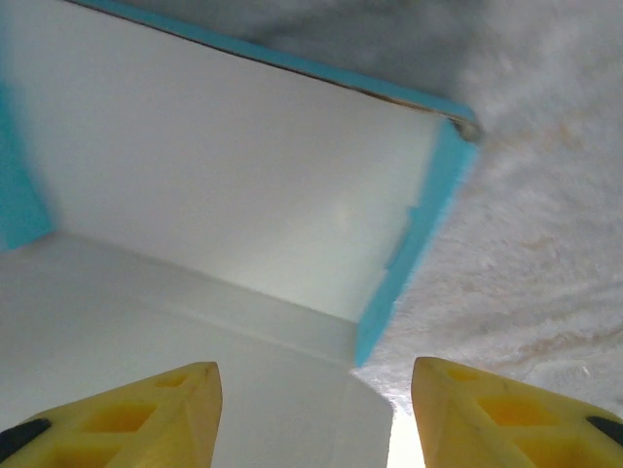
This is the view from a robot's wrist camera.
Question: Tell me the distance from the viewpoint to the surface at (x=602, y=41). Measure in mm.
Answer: That's 119 mm.

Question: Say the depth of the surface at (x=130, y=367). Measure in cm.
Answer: That's 16.9 cm.

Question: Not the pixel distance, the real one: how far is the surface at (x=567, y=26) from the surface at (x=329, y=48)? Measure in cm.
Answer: Roughly 7.6 cm in a straight line.

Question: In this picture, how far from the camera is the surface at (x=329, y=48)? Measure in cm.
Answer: Maybe 13.7 cm.

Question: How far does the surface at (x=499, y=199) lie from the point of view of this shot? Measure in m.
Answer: 0.156 m.

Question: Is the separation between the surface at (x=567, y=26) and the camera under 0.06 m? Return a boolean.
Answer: false

